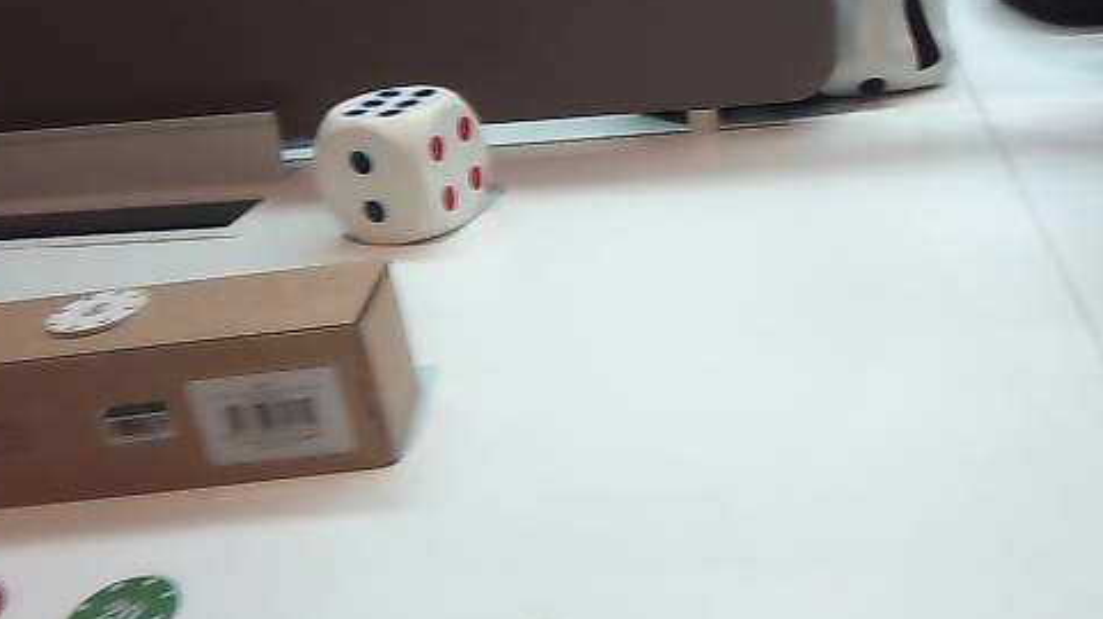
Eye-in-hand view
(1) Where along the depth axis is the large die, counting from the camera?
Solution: ~62.7 cm
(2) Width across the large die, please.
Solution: ~10.6 cm
